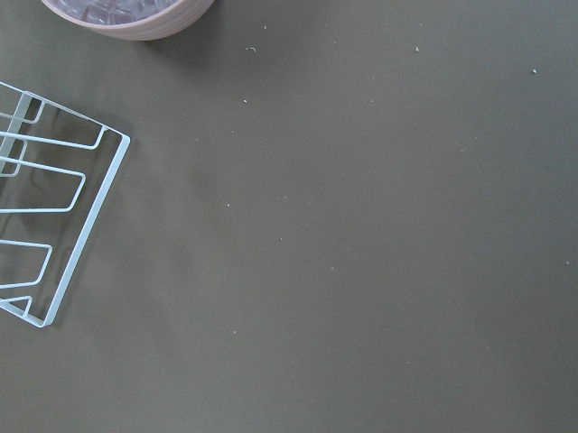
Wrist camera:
The spot at pixel <462, 316>: less than 20cm from camera? No
Along the viewing direction, how far away is the spot at pixel <304, 42>? Use cm. Leave out the unit. 42.6
Estimate the distance between the camera and the spot at pixel <366, 213>. Use cm. Leave out the unit. 41.6
What is the depth value of the spot at pixel <192, 79>? Use cm. Leave out the unit. 43.9
what's the real distance the spot at pixel <340, 261> to the spot at pixel <167, 382>
Use cm. Leave out the unit. 22.0
